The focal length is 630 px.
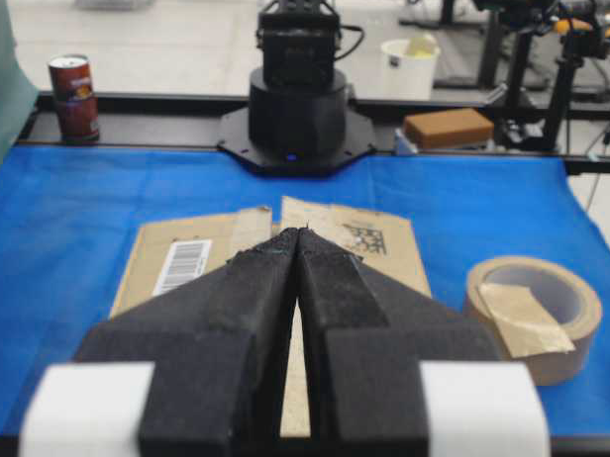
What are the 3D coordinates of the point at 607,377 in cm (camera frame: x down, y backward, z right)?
(11.9, -50.4, 24.0)

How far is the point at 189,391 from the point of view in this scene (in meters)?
0.064

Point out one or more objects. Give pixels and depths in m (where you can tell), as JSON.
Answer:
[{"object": "roll", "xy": [522, 361]}, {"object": "can", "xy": [74, 94], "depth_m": 0.806}, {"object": "brown block", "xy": [448, 127], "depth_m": 0.827}, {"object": "box", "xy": [176, 258], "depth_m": 0.432}, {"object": "white bucket", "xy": [410, 68]}]

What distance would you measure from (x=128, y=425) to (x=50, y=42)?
379.3 centimetres

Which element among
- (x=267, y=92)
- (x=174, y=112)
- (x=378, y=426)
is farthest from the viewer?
(x=174, y=112)

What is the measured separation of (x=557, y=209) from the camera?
715 millimetres

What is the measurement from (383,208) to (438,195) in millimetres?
72

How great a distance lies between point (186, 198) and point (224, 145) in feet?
0.353

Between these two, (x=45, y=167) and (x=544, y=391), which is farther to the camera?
(x=45, y=167)

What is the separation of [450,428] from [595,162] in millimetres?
833

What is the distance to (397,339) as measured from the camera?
2.83 inches

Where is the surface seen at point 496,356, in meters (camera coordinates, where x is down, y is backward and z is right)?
(0.014, -0.070, 0.021)

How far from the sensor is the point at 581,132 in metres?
0.918

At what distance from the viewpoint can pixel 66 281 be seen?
22.76 inches

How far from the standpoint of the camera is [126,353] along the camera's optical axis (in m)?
0.069

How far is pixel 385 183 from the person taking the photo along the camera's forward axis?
0.739 m

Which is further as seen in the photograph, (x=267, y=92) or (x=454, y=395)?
(x=267, y=92)

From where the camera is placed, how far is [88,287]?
1.875 feet
